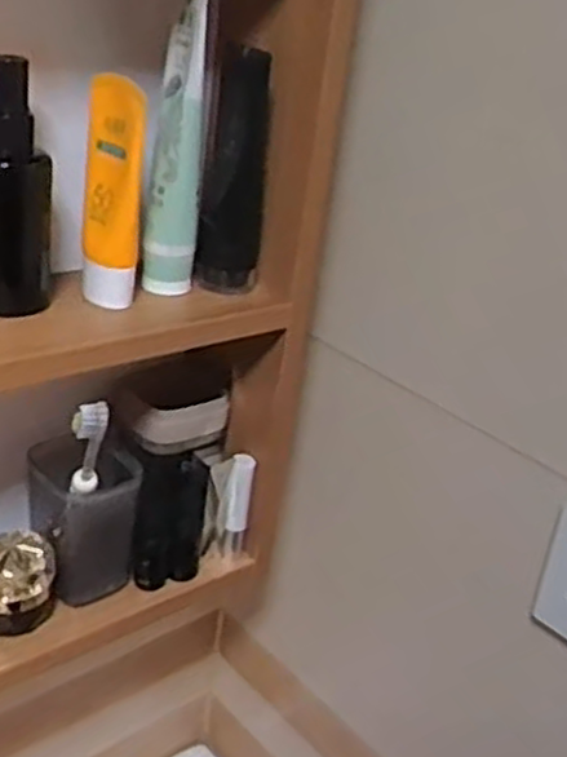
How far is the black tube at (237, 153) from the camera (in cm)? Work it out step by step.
Edge pixels: (247, 45), (225, 294)
Physical span ≈ 15.2 cm
Apparent span = √((247 - 225)² + (294 - 45)²) = 250 px
Focal length ≈ 920 px
Depth = focal length × physical span / apparent span = 920 × 15.2 / 250 = 55.9 cm
